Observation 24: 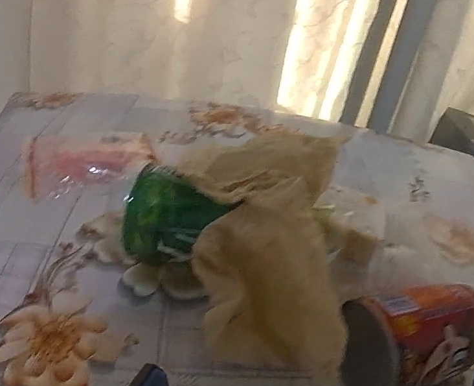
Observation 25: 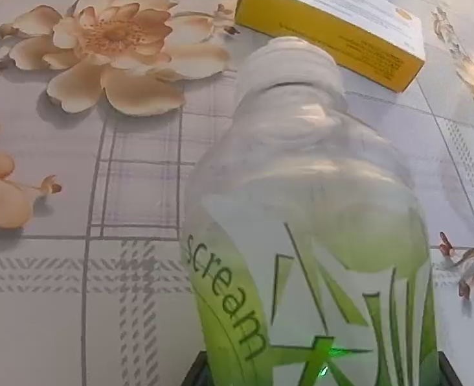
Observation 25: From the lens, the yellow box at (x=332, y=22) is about 8.5 inches away.
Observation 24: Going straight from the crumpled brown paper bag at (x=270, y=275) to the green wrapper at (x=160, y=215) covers 3.5 inches.
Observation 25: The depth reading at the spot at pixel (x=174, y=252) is 5.5 inches.
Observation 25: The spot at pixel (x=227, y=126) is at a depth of 7.1 inches.
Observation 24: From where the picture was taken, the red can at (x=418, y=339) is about 7.1 inches away.
